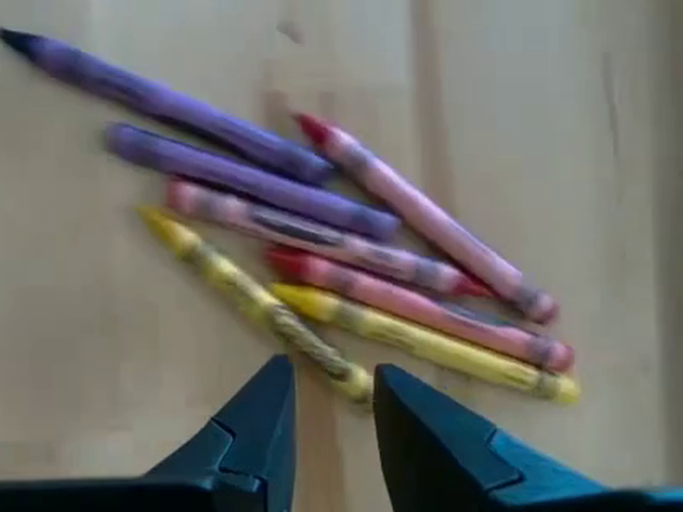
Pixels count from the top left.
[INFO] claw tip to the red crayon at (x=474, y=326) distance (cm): 5.6
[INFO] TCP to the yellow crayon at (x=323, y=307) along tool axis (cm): 3.8
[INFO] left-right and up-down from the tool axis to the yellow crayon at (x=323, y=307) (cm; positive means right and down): -0.4, -0.1
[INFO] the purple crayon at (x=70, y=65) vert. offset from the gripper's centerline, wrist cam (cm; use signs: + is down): -6.3
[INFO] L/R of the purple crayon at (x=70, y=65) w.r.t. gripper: left
